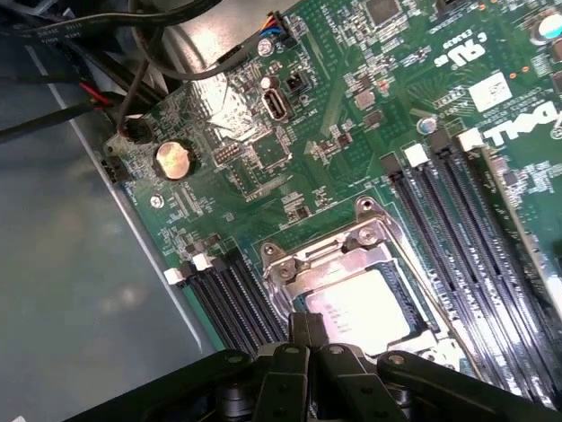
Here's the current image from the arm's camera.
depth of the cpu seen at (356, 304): 177 millimetres
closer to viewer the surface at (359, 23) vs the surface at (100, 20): The surface at (100, 20)
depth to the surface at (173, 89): 201 millimetres
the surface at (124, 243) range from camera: 194 millimetres
